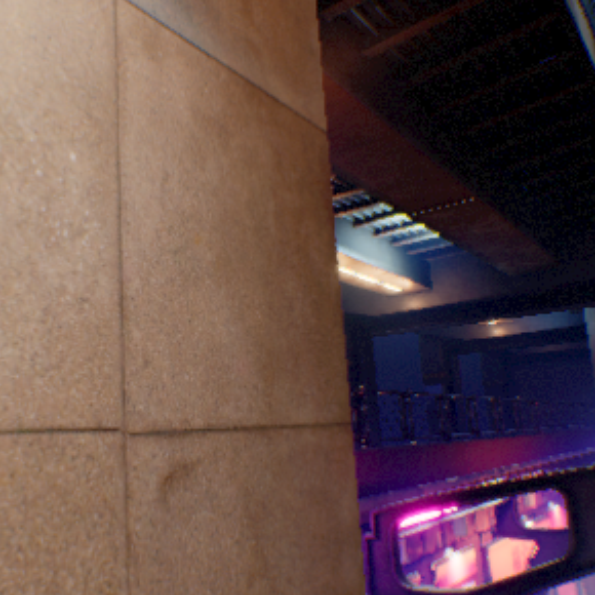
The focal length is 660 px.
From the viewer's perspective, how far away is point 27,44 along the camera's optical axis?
185 centimetres

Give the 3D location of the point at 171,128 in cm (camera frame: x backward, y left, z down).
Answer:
(-238, 47, -61)

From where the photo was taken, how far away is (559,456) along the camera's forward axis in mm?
25966

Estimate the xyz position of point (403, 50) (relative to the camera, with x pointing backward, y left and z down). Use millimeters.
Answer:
(-14944, -2128, -5287)

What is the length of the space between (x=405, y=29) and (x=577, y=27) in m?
3.93

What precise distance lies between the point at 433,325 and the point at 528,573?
24151mm

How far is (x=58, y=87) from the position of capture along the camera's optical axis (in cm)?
193

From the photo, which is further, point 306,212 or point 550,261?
point 550,261

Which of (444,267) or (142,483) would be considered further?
(444,267)

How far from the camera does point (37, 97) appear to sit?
185cm

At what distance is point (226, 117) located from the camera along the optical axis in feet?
8.88

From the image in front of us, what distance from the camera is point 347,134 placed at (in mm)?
14829

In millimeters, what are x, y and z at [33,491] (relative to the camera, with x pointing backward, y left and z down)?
(-1603, 690, 507)

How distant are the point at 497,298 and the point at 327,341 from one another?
29191 millimetres

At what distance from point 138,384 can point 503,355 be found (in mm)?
59559

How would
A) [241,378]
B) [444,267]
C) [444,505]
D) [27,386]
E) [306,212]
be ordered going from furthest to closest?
[444,267], [444,505], [306,212], [241,378], [27,386]

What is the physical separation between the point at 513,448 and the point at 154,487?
2146cm

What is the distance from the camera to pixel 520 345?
44765mm

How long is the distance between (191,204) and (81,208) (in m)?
0.55

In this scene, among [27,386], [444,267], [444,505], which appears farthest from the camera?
[444,267]

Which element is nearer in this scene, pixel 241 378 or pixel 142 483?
pixel 142 483

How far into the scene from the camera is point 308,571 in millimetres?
2670

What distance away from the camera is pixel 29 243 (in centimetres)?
173
